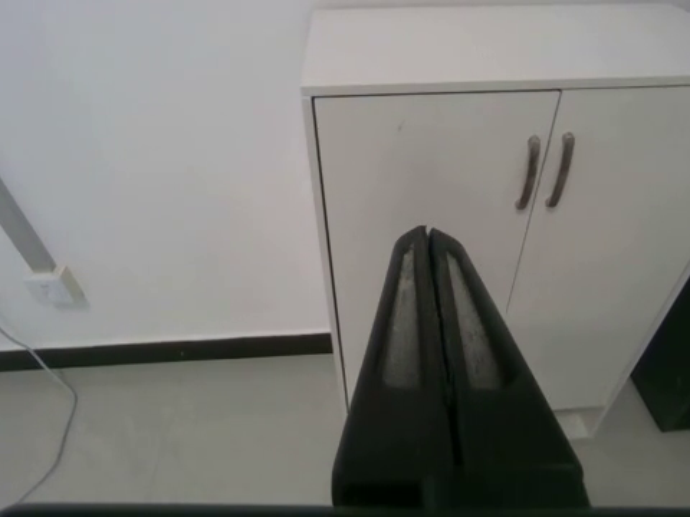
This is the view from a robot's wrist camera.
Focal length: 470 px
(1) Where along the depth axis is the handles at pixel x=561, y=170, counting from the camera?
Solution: 0.440 metres
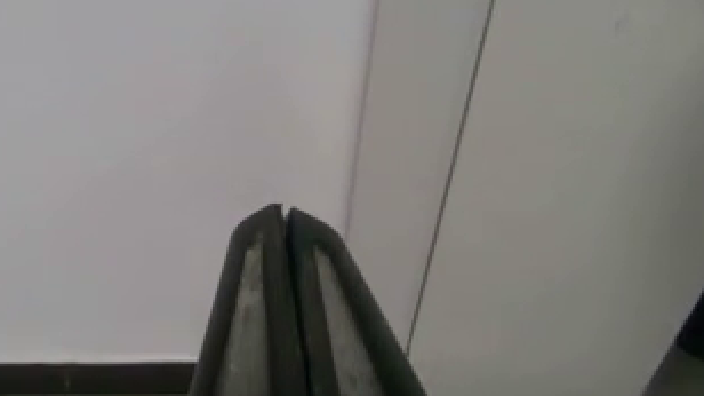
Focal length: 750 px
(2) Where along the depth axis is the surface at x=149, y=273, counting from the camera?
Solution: 0.833 metres
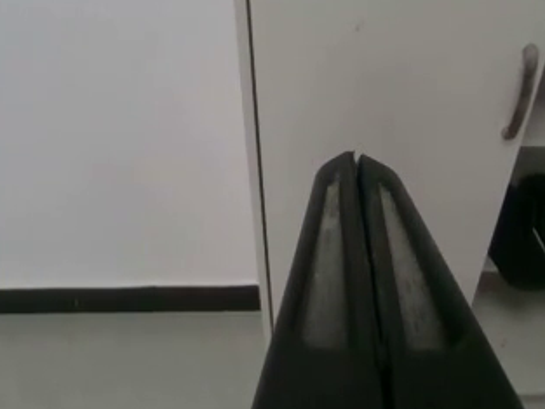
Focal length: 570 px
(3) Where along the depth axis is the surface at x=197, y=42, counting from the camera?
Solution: 0.660 metres
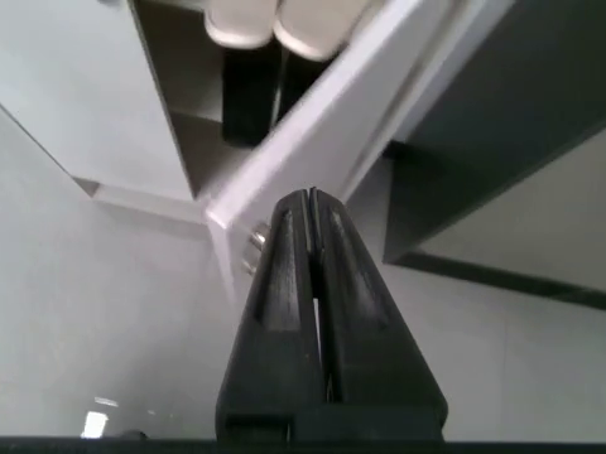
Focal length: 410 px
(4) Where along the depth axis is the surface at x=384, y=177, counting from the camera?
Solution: 1.134 metres
